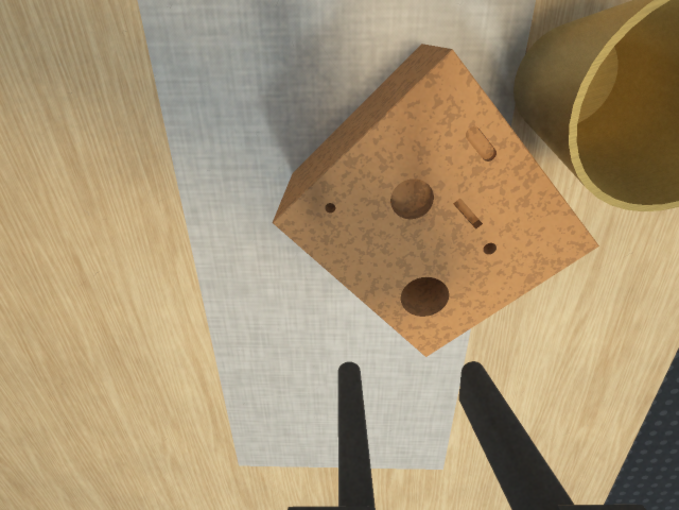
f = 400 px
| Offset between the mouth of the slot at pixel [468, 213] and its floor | 6 millimetres |
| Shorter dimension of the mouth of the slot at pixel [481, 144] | 6 millimetres |
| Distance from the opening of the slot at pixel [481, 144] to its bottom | 3 millimetres |
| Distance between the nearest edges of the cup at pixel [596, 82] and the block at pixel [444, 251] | 9 millimetres |
